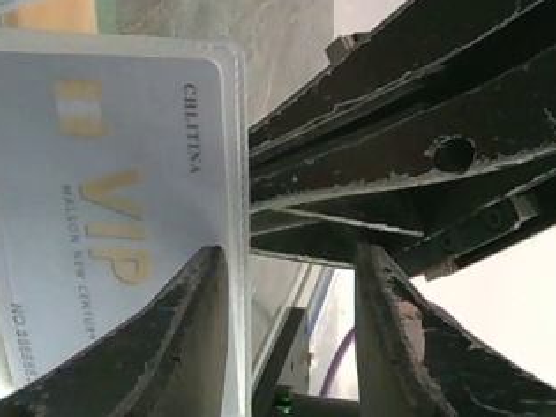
Prompt: Is the point at (436, 262) farther from the camera than the point at (6, 193)?
Response: yes

Prompt: Do you think the point at (237, 11) or the point at (491, 177) is closer to the camera?
Response: point at (491, 177)

Prompt: What's the straight distance from the point at (237, 11) over to the point at (214, 202) (centimeters)? Number only.
Response: 21.5

Prompt: Which is nearer in depth, the point at (295, 265) or the point at (456, 151)?
Response: point at (456, 151)

Prompt: What distance is the point at (214, 202) from the camera at (centimeters)? Number only.
Response: 15.1

